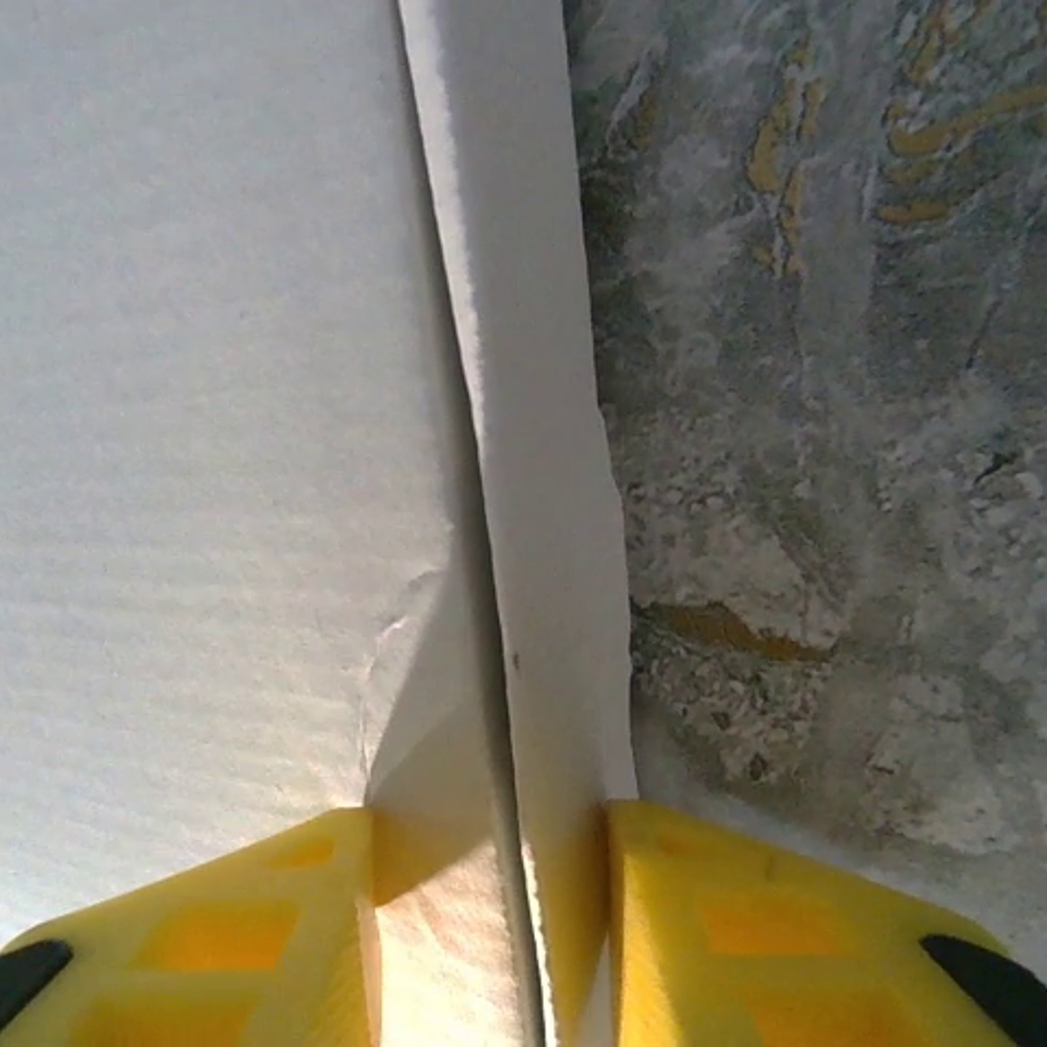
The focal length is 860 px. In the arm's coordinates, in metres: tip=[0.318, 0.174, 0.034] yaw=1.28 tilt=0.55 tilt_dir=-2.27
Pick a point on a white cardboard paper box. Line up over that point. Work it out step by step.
White cardboard paper box: at (201, 491)
Going straight down, the gripper lands at: (496, 846)
Offset right in the image ≈ -0.036 m
Offset up in the image ≈ 0.037 m
Image right, in the arm's axes = (cos(yaw), sin(yaw)) = (cos(1.28), sin(1.28)) = (0.287, 0.958)
Image up, in the arm's axes = (-sin(yaw), cos(yaw)) = (-0.958, 0.287)
Move = offset right × image right + offset up × image up = -0.036 × (0.287, 0.958) + 0.037 × (-0.958, 0.287) = (-0.046, -0.024) m
Target = tip + move = (0.318, 0.174) + (-0.046, -0.024) = (0.272, 0.150) m
Distance to move = √((-0.046)² + (-0.024)²) = 0.052 m
Lined up before moving (within 0.02 m)? 0.052 ≥ 0.02, so no
